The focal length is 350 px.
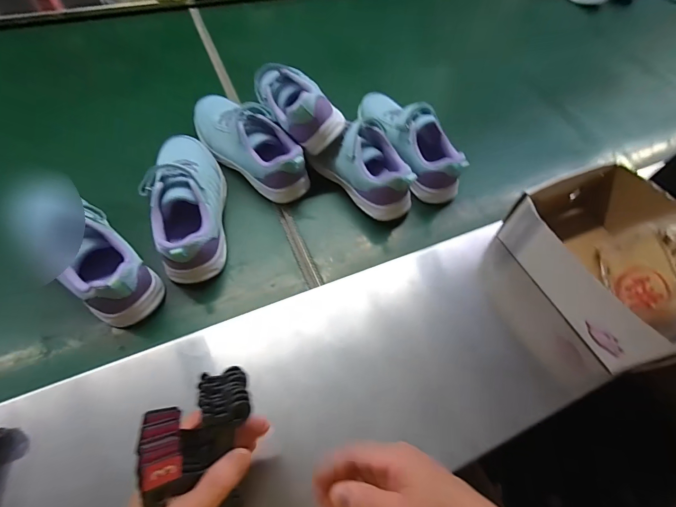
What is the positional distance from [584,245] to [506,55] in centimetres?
52.9

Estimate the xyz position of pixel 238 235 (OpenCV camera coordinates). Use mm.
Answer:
(-145, -26, 506)

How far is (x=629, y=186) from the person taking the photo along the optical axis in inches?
19.29

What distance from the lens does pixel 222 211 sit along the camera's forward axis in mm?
518

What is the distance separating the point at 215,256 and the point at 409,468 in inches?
13.21

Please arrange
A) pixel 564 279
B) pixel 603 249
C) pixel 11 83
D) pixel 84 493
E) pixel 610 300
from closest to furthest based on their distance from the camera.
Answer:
1. pixel 84 493
2. pixel 610 300
3. pixel 564 279
4. pixel 603 249
5. pixel 11 83

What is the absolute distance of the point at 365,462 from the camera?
0.272m

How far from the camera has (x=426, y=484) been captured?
0.819ft

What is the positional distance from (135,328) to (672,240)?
63.6 cm

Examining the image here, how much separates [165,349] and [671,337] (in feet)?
1.950

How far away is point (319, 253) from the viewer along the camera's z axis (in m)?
0.493

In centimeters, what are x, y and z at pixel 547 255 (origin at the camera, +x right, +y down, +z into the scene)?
(26.5, 0.3, 43.8)

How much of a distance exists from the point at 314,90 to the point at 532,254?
37.8 cm

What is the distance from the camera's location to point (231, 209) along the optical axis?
1.726 ft

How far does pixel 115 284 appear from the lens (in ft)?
1.189

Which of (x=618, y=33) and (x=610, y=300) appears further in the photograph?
(x=618, y=33)

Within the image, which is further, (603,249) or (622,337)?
(603,249)

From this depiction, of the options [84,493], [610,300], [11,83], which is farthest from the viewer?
[11,83]

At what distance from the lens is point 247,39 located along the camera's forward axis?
0.832m

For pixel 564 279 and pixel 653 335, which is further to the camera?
pixel 564 279

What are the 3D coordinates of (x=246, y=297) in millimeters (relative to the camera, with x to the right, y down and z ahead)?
(-120, 58, 452)

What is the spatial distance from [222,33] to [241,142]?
49.4cm

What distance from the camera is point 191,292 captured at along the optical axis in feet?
1.488
